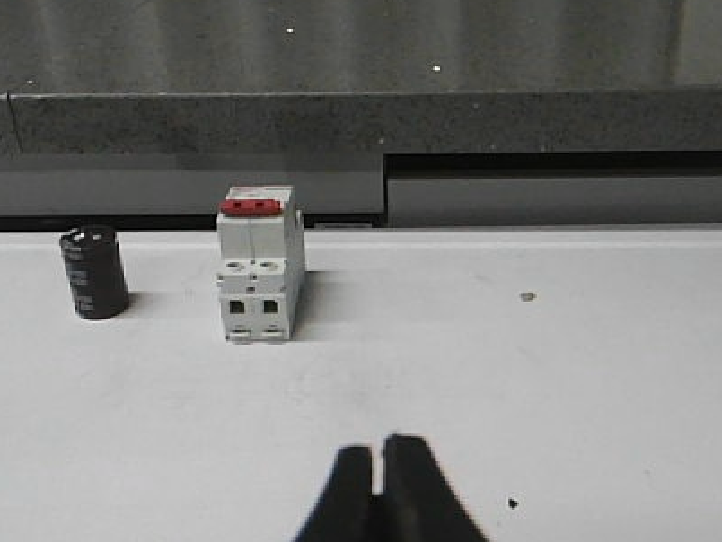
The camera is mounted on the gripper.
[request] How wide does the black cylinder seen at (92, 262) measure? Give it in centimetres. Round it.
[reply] 3
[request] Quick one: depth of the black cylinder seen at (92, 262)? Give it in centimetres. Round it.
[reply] 48
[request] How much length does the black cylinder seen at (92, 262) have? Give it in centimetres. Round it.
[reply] 5
